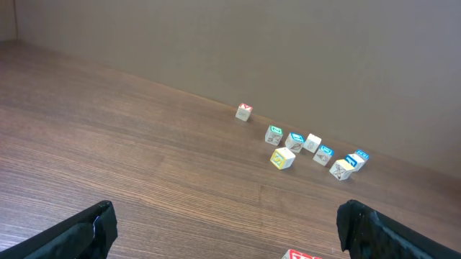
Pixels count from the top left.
Which way should the end effector shift to line up with the pale bird-marked cube at pixel (282, 158), left or right? Right for the pale bird-marked cube at pixel (282, 158).
Is the gripper going to be short of the pale bird-marked cube at pixel (282, 158) even after moving 0.58 metres in the direction it points? True or false? False.
